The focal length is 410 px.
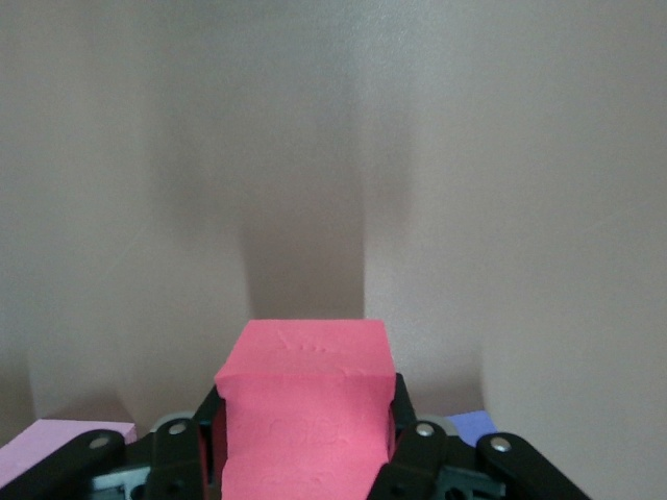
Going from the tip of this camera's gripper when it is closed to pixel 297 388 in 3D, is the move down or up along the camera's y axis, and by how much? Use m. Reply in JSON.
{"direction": "up", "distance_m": 0.020}

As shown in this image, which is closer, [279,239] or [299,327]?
[299,327]

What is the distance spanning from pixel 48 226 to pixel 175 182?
81mm

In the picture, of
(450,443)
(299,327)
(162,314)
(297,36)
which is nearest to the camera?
(450,443)

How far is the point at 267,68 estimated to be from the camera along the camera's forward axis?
21.9cm

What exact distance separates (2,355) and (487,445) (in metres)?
0.286

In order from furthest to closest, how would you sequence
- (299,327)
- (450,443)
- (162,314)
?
(162,314) > (299,327) > (450,443)

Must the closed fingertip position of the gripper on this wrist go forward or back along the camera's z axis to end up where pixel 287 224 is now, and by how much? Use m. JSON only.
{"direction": "forward", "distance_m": 0.069}

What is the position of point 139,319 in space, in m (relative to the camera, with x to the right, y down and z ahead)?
(-0.120, 0.039, 0.243)

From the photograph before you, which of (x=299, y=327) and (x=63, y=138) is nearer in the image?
(x=299, y=327)

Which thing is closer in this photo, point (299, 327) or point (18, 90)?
point (299, 327)

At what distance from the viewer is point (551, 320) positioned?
24.0 cm

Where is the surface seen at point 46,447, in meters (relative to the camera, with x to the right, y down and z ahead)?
(-0.167, 0.111, 0.230)

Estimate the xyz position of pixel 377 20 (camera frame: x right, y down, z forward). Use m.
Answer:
(0.022, -0.125, 0.214)

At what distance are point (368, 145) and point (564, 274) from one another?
0.137 m

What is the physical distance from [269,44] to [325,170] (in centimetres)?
7.4

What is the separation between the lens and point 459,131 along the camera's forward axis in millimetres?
223

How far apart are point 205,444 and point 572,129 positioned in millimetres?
235

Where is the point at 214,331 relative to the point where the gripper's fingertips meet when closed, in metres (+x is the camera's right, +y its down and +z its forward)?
(-0.064, -0.015, 0.079)

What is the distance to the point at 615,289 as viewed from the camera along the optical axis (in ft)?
0.775

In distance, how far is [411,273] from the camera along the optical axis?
0.776 feet

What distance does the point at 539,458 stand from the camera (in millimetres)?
101

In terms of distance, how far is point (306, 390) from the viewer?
129mm

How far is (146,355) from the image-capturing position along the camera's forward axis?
0.810ft

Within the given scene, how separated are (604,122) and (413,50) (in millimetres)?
113

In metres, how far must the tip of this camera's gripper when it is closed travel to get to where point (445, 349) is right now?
0.110

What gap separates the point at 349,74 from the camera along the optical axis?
0.219 m
